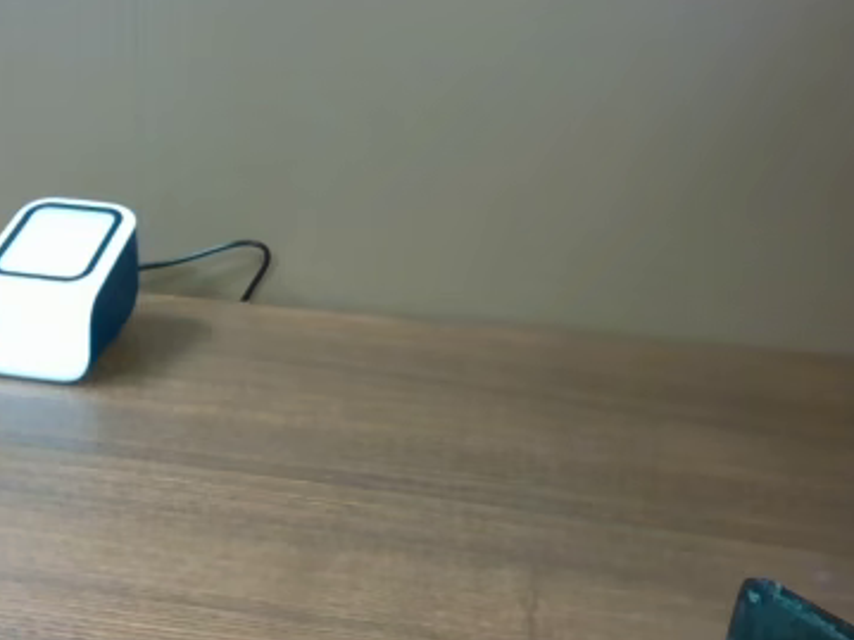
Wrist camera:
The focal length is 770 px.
In the camera image, does the white barcode scanner at (48, 289) fail to be on the gripper's left?

No

In a sideways sweep starting at the far left edge of the camera view, does the gripper line up with the white barcode scanner at (48, 289) after or before its current spot?

Before

